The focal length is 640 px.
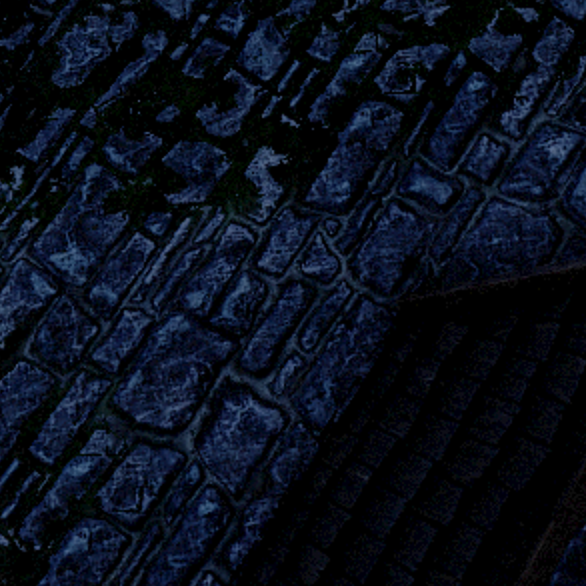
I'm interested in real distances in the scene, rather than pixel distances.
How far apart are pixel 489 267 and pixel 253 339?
165 centimetres

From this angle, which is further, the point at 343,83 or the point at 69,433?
the point at 343,83

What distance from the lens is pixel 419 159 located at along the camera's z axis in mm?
4673

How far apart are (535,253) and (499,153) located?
77 cm

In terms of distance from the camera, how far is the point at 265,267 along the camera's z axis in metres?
4.48

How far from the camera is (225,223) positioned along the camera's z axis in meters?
4.62

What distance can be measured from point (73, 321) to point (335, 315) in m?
1.84

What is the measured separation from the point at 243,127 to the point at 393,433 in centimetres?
250

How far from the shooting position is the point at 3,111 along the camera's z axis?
505 centimetres

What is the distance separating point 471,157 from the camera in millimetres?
4653

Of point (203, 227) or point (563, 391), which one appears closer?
point (563, 391)

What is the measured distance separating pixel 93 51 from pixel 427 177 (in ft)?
9.12

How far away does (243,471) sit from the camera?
404 cm

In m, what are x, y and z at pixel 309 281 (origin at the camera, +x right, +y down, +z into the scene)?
(0.11, -0.06, 4.43)

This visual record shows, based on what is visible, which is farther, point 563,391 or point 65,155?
point 65,155

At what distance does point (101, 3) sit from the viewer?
17.4ft

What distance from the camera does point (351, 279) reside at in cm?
442

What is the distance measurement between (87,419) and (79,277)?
1.03 m

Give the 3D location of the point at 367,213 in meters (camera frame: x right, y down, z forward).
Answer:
(0.51, -0.53, 4.57)

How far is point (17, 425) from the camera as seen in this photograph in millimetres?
4232

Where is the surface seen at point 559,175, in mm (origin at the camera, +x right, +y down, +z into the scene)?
(1815, -777, 4563)

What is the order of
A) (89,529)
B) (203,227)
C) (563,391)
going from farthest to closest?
(203,227) > (89,529) > (563,391)

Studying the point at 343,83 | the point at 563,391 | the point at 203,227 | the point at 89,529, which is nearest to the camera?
the point at 563,391
